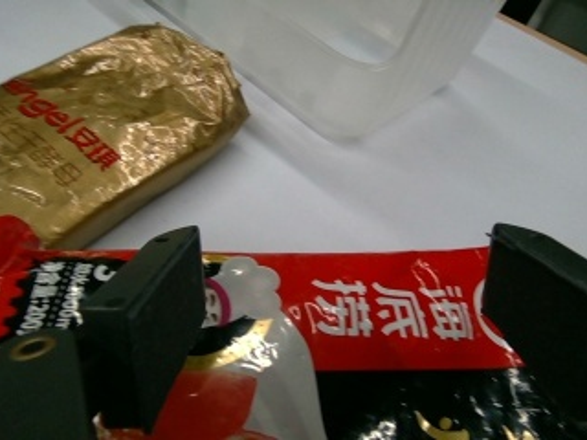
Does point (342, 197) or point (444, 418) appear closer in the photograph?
point (444, 418)

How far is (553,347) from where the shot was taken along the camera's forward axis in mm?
73

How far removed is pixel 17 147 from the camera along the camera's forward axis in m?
0.148

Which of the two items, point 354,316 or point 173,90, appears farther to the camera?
point 173,90

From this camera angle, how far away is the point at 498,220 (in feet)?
0.665

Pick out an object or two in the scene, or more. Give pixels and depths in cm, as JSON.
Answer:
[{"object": "gold packet", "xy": [79, 138], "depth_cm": 15.6}, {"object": "red packet", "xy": [382, 303], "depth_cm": 12.5}]

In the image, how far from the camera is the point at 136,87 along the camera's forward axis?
0.180 meters

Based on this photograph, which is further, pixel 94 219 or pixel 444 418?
pixel 94 219

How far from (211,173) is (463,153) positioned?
0.146m

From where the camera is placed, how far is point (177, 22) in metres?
0.264

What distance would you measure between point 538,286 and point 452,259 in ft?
0.237

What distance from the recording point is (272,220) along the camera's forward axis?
18.1 cm

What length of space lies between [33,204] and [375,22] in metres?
0.264

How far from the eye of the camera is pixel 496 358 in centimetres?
12.6

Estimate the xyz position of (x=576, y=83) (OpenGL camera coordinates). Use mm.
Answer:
(227, 110, -307)

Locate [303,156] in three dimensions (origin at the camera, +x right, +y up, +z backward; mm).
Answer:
(6, 33, -209)

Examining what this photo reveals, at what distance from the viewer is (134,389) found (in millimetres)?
62

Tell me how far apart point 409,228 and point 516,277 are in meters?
0.109
